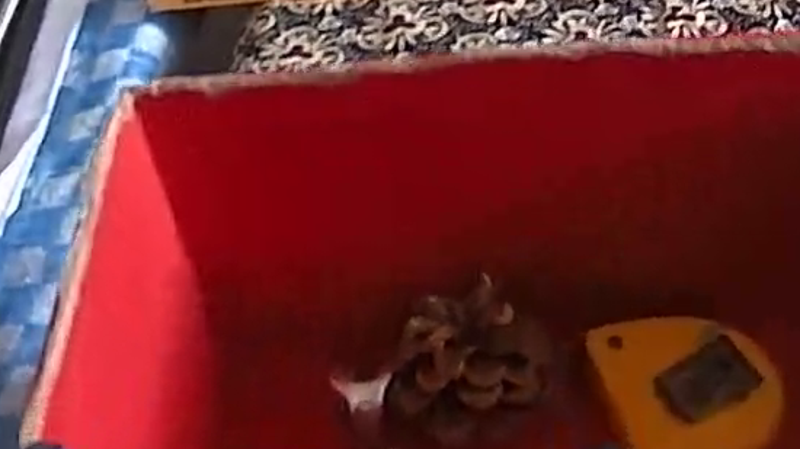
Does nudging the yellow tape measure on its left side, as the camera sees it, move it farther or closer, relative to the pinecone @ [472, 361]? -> farther
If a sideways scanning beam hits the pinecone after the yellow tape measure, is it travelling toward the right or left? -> left
